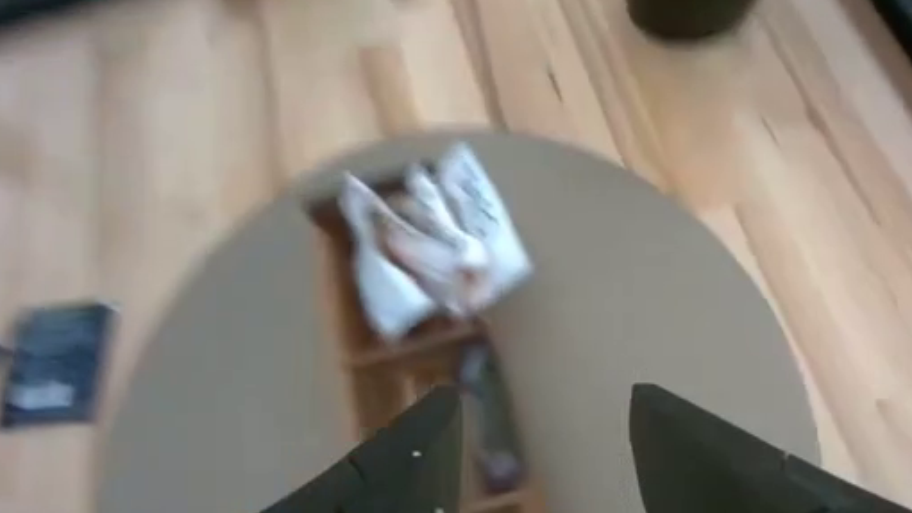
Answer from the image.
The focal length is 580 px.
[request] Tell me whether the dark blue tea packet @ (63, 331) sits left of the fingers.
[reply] yes
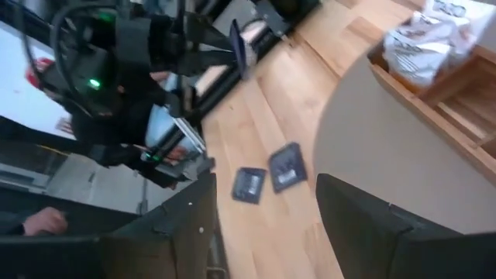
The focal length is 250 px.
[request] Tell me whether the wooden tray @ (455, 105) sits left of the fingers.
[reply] no
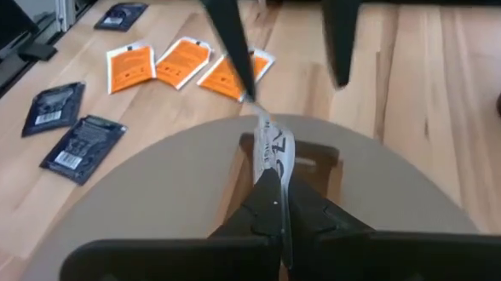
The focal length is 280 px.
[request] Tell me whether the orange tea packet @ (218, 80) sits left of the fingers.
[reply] yes
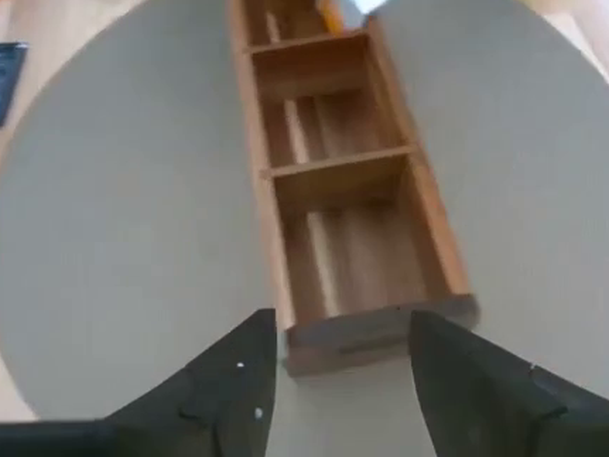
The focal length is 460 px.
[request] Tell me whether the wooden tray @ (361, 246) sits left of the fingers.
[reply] no
